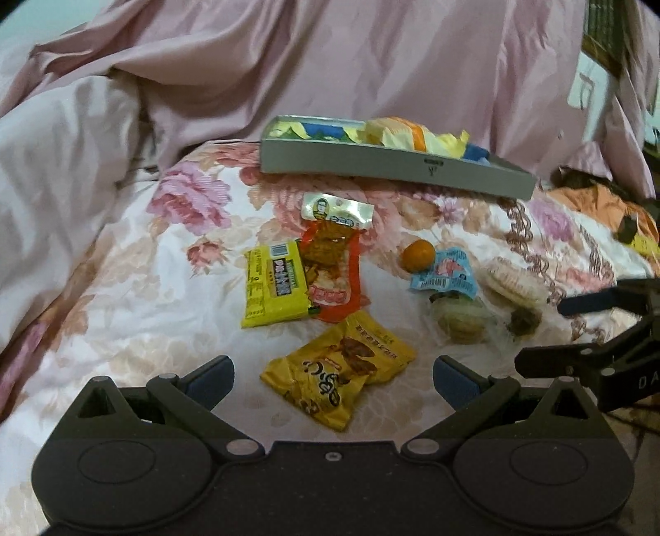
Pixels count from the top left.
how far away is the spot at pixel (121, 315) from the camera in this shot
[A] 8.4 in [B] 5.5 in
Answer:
A
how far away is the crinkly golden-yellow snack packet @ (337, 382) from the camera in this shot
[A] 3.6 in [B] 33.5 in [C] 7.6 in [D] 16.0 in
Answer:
C
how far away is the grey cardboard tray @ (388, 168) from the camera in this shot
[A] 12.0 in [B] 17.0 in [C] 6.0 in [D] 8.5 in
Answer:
A
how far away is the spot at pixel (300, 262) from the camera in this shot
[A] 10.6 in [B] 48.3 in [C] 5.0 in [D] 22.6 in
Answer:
A
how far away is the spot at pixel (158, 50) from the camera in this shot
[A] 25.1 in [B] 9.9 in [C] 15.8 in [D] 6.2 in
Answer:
B
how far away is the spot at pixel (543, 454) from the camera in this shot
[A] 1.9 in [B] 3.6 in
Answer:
A
